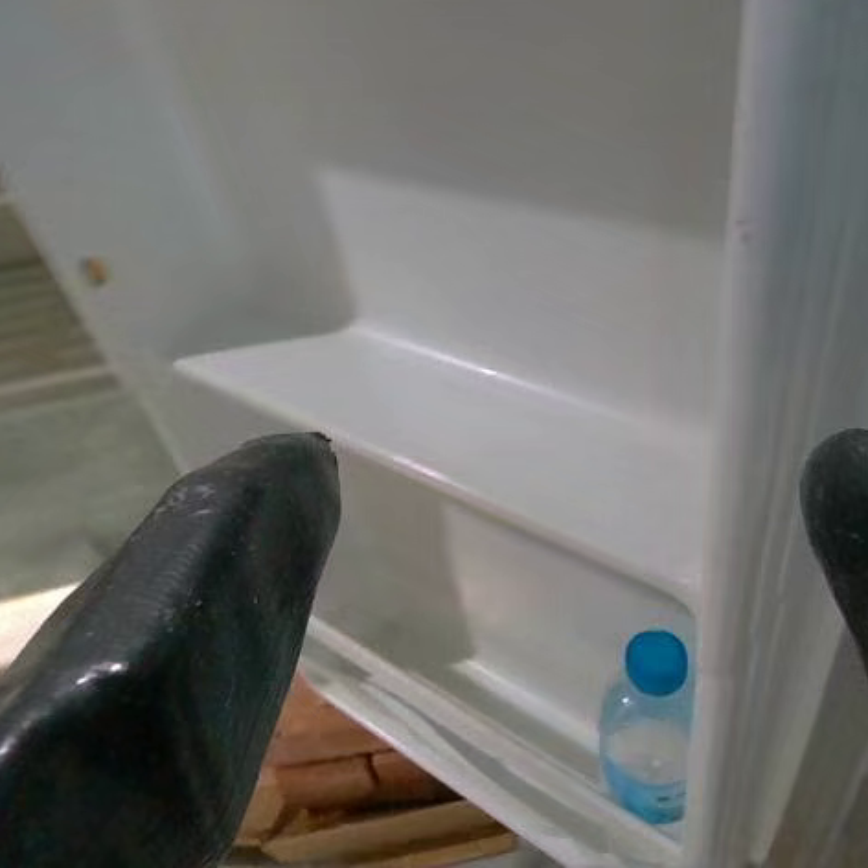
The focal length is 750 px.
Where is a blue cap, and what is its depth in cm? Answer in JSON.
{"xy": [655, 655], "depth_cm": 35.4}
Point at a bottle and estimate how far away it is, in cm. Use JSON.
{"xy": [646, 712], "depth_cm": 36.5}
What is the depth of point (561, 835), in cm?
48.6
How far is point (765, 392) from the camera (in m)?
0.172
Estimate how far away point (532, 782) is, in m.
0.509
